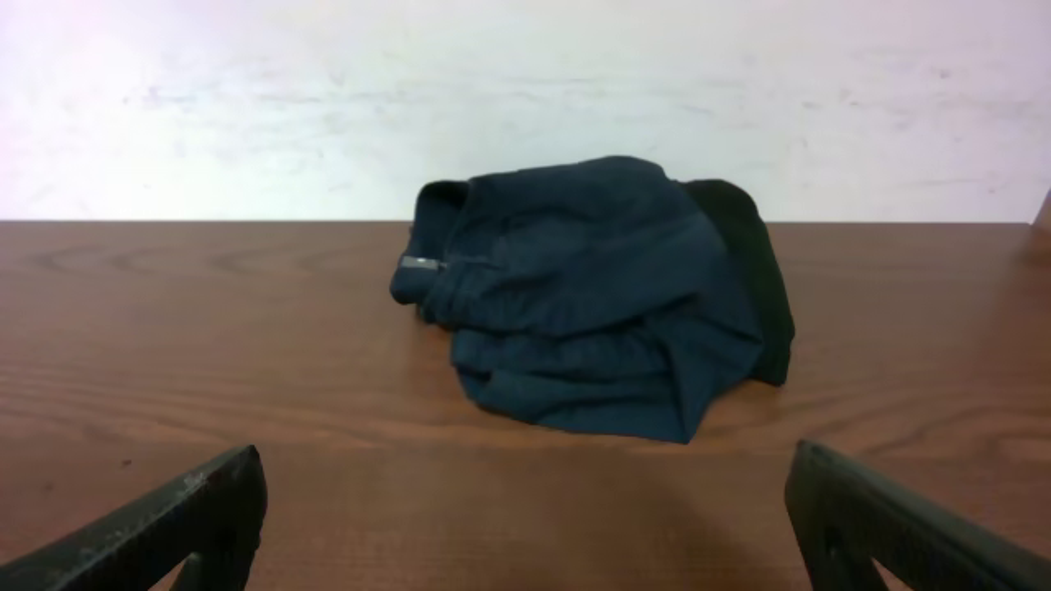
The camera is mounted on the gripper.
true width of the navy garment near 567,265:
10.2 inches.
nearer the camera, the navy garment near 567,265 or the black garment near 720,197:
The navy garment.
